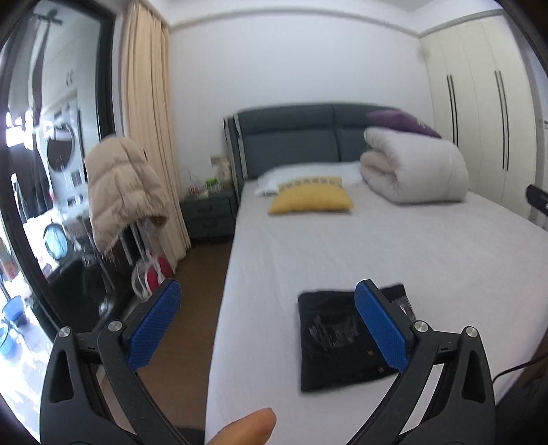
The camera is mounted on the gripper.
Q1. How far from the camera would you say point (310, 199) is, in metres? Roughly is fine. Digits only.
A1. 1.07

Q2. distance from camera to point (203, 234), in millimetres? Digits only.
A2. 1912

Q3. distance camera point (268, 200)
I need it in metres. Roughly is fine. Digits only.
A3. 1.38

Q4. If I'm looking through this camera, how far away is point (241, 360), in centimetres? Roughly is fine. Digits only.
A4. 37

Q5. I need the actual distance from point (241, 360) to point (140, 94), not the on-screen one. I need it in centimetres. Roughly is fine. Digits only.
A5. 173

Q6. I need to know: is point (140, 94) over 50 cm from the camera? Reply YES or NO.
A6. YES

